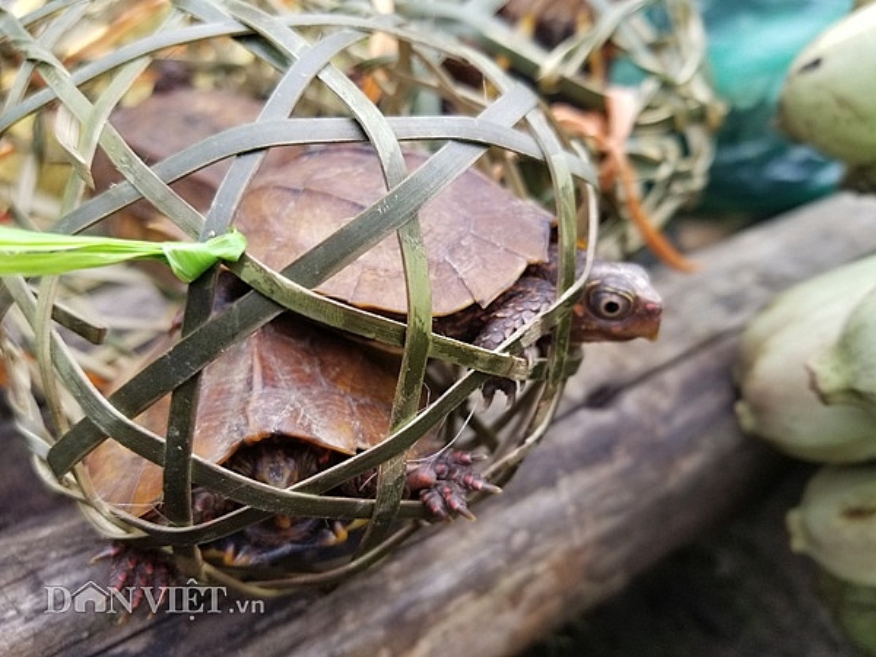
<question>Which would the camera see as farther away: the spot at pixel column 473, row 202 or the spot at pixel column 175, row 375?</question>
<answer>Probably the spot at pixel column 473, row 202.</answer>
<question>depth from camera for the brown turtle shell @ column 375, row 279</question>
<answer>Depth: 15 inches.</answer>
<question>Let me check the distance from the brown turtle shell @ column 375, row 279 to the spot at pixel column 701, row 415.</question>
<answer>Best guess: 8 inches.</answer>
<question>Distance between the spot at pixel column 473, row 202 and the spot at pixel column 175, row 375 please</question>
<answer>I get 5 inches.</answer>
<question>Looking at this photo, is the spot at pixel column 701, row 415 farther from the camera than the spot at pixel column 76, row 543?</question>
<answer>yes</answer>
